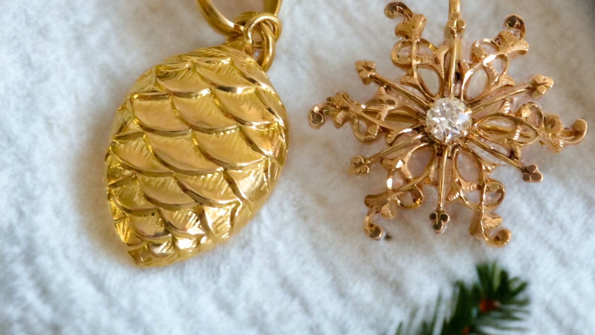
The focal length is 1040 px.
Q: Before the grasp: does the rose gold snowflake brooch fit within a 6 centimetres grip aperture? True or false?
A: True.
